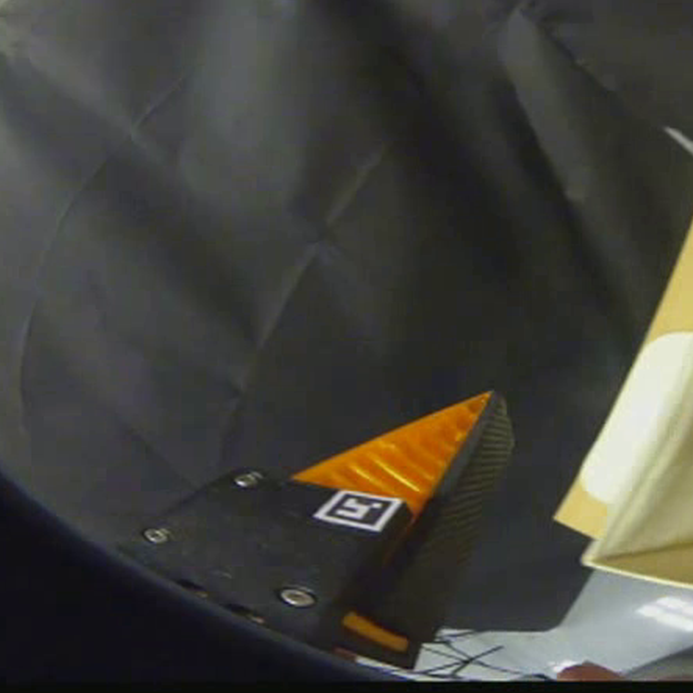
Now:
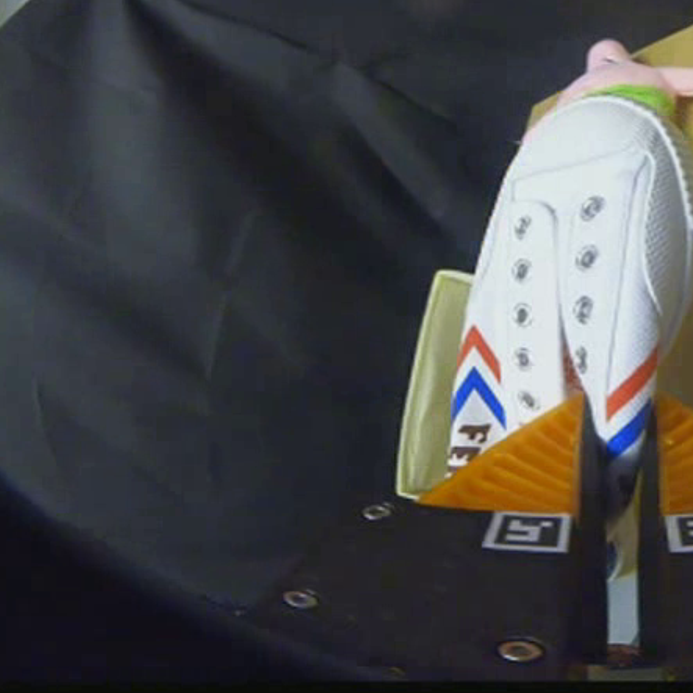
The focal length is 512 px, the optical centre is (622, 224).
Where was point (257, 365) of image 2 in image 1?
[335, 333]
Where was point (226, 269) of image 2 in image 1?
[326, 217]
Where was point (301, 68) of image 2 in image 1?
[468, 8]
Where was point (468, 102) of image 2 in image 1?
[644, 85]
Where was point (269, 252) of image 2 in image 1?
[384, 207]
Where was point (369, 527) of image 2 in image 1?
on the gripper
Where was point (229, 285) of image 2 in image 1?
[325, 235]
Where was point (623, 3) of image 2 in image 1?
out of view
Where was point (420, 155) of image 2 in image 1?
[577, 132]
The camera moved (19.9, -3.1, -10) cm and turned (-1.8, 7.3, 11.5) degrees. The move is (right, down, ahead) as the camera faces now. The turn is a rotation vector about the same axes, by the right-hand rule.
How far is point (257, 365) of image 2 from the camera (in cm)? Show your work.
In image 1: (335, 333)
Lens distortion: too large to triangulate
Depth by eye ≈ 78.9 cm
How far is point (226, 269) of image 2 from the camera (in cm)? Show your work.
In image 1: (326, 217)
Lens distortion: too large to triangulate
Depth by eye ≈ 77.3 cm
